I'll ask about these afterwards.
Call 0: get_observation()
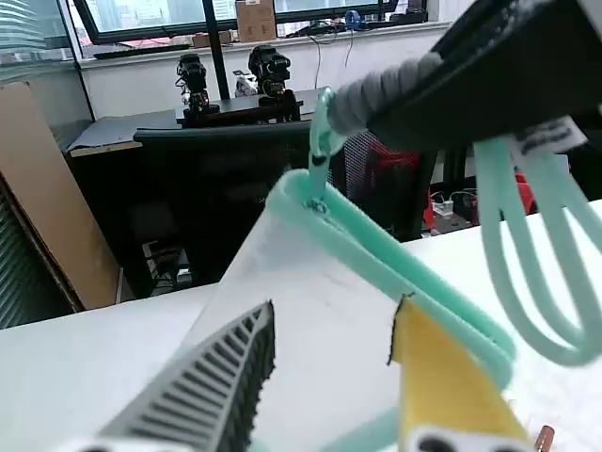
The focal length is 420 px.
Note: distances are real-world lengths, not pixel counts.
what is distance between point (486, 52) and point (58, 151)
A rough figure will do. They're about 5 feet apart.
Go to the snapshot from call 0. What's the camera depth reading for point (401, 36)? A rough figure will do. It's roughly 7 feet from the lens.
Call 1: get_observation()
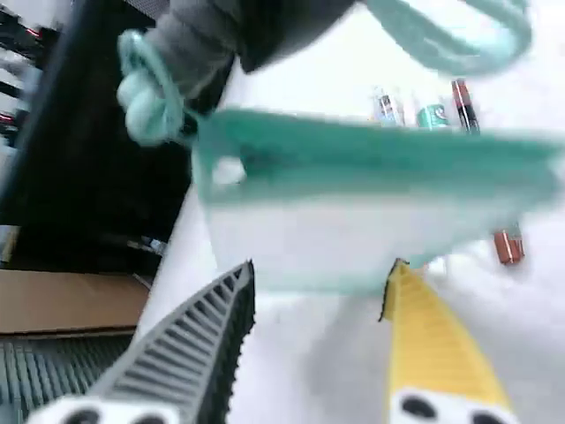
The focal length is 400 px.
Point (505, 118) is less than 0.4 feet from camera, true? No
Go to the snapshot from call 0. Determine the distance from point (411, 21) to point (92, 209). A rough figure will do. About 6 feet.
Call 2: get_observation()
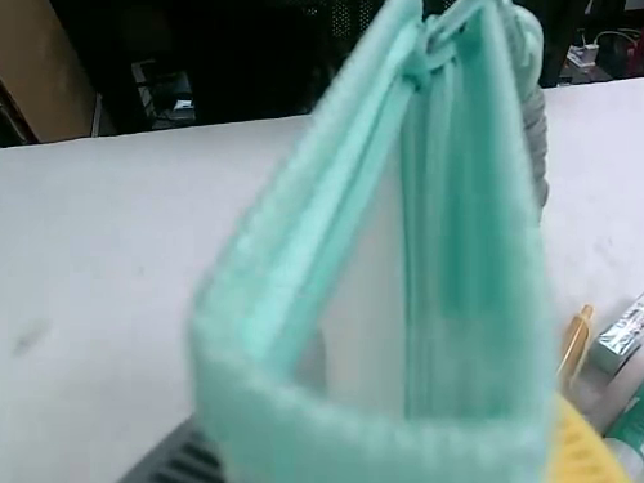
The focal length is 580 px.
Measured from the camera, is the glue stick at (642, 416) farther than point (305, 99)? No
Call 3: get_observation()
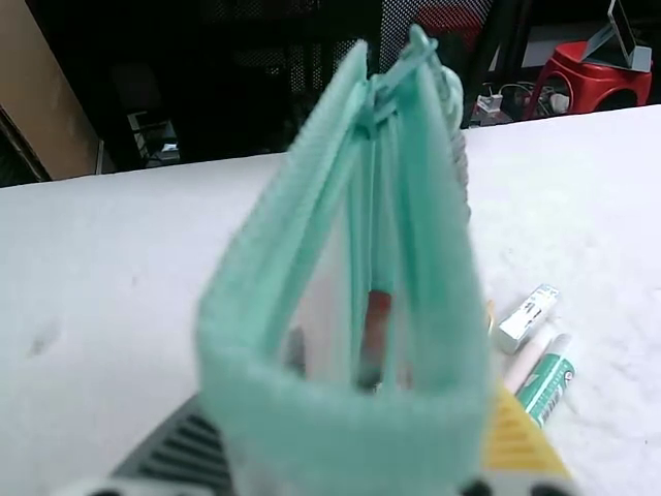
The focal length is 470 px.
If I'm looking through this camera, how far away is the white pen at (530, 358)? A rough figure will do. 1 foot or so.
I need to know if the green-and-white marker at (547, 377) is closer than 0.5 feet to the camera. No
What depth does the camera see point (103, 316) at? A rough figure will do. Approximately 1 foot.
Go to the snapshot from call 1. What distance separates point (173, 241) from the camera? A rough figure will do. Approximately 2 feet.
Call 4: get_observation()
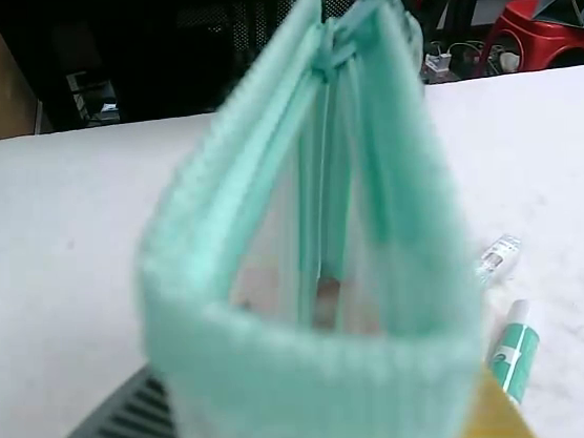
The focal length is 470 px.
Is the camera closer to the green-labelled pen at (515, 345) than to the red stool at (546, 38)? Yes
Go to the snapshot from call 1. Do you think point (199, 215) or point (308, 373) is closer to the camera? That's point (308, 373).
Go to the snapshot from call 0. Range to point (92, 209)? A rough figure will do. The depth is 5 feet.
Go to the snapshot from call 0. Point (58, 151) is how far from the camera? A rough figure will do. Approximately 4 feet.
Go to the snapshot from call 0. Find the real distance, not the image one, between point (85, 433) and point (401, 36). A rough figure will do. roughly 7 feet
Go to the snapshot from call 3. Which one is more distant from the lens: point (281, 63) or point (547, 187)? Point (281, 63) is further away.
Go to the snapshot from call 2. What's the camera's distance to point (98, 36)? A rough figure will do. Somewhere near 5 feet.
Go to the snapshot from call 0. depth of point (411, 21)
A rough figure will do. Roughly 7 feet from the viewpoint.
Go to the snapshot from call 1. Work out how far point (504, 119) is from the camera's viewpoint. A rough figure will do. I'd say 1 foot.
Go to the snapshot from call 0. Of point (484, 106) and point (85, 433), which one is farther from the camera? point (85, 433)
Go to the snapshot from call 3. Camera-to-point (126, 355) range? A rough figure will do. Close to 1 foot.
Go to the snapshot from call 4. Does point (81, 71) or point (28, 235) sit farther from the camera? That's point (81, 71).
